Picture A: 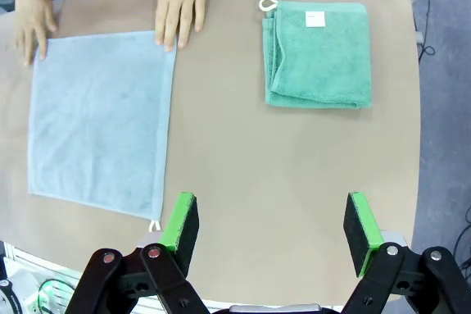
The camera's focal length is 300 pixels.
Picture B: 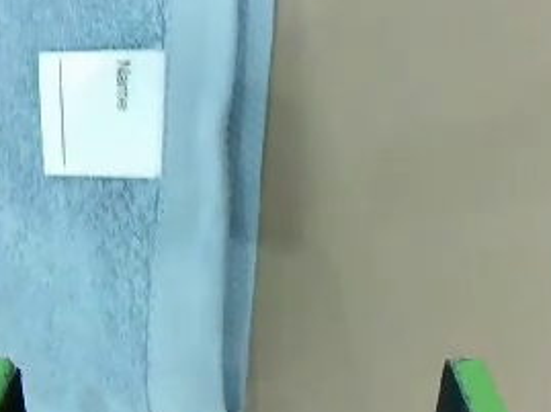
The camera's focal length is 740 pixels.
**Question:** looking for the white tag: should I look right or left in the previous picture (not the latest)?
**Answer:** right

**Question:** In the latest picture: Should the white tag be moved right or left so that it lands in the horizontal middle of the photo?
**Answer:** right

